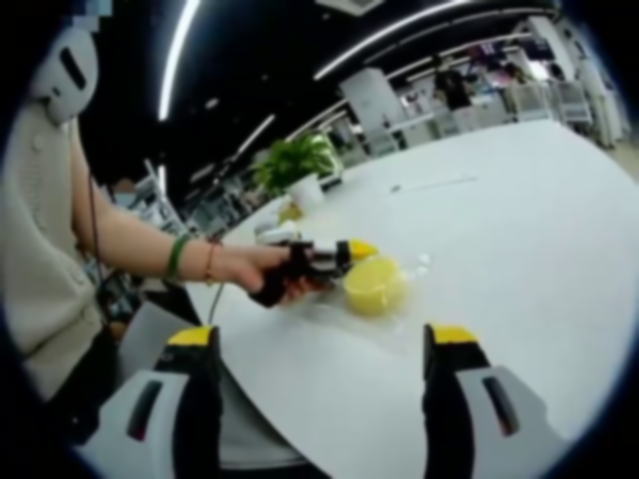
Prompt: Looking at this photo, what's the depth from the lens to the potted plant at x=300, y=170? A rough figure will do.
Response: Depth: 843mm.

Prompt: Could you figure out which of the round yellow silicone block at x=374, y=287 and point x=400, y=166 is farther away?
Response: Point x=400, y=166 is further away.

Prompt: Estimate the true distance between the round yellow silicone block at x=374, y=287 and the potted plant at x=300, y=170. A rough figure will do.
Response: Around 711mm, point to point.

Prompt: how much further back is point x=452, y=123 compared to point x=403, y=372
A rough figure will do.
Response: Around 2051mm deeper.

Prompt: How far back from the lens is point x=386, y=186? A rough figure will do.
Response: Roughly 659mm.

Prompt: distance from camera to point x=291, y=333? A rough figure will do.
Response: Point x=291, y=333 sits about 290mm away.

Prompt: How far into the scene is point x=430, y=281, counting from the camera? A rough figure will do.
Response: Depth: 238mm.

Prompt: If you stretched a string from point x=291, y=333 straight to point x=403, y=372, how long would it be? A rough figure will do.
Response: Roughly 182mm in a straight line.

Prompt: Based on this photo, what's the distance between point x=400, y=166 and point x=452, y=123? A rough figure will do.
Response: ~2451mm

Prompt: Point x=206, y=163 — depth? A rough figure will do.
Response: 4776mm from the camera.

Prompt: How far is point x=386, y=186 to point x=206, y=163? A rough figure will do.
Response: They're about 5548mm apart.

